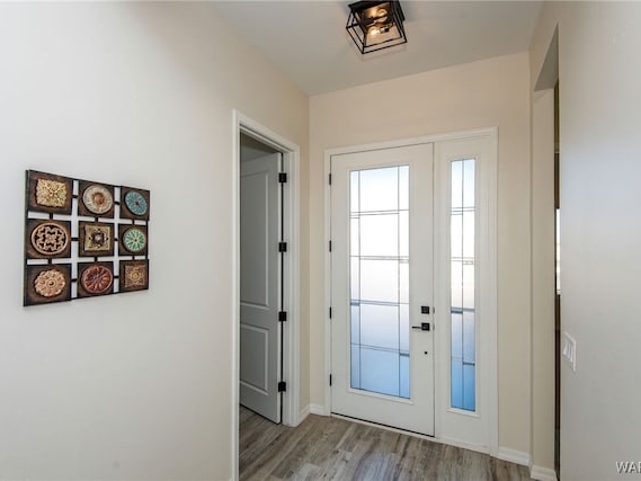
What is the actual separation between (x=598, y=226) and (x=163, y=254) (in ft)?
5.79

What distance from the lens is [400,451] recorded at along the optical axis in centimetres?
240

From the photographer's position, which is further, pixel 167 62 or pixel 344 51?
pixel 344 51

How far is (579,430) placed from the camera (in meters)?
1.25

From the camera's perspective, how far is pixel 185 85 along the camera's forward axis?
1730 millimetres

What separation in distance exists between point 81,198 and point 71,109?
1.10 ft

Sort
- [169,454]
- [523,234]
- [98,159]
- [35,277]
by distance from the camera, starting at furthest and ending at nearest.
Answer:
[523,234] > [169,454] > [98,159] > [35,277]

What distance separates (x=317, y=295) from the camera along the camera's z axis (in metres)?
2.96

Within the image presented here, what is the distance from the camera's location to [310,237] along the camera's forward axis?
2994mm

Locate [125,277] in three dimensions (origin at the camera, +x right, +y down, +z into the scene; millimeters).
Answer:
(-851, 162, 1422)

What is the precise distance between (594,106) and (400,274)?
1.75 meters

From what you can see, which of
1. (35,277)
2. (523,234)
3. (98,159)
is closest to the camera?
(35,277)

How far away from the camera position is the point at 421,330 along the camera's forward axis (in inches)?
101

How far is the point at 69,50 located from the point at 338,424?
296cm

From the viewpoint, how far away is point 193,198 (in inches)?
69.7

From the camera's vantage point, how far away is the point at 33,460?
112 cm

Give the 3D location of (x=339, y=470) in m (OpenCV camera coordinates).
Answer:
(0.13, 1.55, 2.20)

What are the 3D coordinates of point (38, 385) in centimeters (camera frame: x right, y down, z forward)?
(-98, 51, 113)

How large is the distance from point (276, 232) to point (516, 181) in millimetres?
1852

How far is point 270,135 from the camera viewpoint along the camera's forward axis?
96.0 inches

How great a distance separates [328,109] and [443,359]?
2.31 metres

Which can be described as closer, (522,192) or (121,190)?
(121,190)
